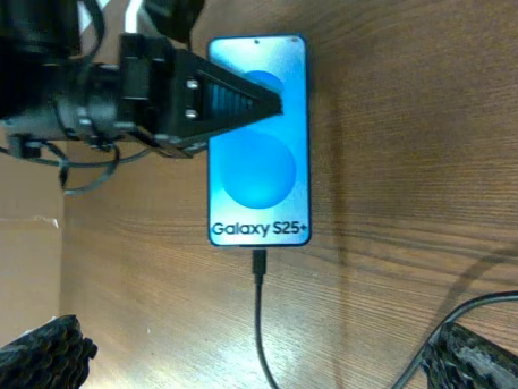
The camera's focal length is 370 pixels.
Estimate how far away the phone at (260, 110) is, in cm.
23.9
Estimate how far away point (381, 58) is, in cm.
25.1
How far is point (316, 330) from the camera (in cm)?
28.2
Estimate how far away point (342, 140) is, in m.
0.272
